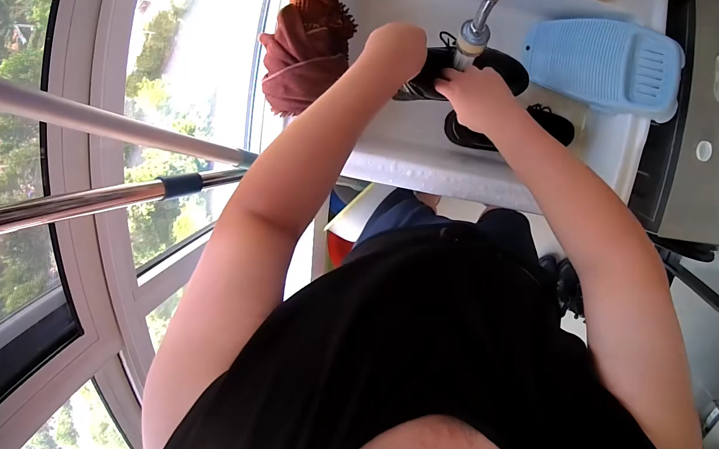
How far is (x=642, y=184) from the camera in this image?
0.600m

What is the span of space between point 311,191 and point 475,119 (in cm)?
24.5

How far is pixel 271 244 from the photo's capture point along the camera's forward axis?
14.99 inches

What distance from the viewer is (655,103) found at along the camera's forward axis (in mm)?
462

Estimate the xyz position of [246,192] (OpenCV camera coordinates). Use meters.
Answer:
(-0.125, -0.032, 0.382)

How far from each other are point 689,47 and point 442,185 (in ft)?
1.893

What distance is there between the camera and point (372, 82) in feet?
1.288

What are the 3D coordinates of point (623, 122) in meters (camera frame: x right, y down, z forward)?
(0.502, -0.183, 0.533)

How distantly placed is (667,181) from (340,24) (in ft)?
2.312

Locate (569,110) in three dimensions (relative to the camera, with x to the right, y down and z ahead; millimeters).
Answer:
(469, -247, 680)

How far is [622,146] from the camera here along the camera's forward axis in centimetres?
53.3

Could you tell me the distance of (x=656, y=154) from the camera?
0.547 m

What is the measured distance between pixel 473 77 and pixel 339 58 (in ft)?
0.880

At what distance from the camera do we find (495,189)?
0.616 meters

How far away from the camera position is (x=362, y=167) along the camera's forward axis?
644 mm

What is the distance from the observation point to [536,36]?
0.609 m
